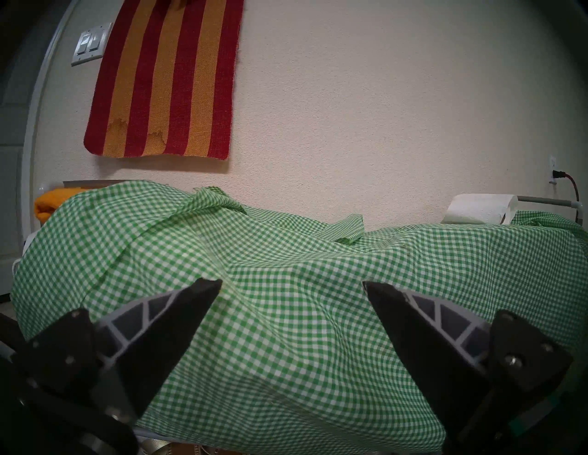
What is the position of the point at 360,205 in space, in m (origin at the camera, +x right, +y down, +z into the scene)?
(0.166, -0.051, 0.537)

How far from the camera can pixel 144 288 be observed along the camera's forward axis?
0.463ft

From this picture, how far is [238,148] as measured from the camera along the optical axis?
491 millimetres

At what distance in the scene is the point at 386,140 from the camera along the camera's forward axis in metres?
0.524

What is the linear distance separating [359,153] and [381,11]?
1.324 ft

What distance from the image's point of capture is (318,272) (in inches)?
6.36

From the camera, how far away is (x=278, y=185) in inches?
20.10

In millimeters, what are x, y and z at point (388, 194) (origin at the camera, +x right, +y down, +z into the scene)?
(237, -79, 541)

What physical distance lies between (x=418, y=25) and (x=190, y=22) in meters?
0.595

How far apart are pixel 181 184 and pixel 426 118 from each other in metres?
0.624

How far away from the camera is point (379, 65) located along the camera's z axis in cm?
49.8

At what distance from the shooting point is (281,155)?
0.503 metres

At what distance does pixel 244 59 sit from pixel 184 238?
0.494 metres

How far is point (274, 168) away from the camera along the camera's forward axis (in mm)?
505

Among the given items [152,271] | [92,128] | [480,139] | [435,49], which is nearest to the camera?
[152,271]

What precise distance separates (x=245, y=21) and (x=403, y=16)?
0.424 m

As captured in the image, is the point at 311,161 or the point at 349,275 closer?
the point at 349,275

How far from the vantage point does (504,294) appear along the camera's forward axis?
0.654 feet

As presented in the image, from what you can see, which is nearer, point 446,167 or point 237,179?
point 237,179

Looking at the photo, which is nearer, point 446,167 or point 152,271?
point 152,271

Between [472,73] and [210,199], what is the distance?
0.805 meters

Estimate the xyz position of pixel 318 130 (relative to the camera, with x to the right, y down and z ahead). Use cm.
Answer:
(6.1, -22.1, 50.4)

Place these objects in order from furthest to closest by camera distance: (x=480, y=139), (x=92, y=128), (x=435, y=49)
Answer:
(x=480, y=139)
(x=435, y=49)
(x=92, y=128)
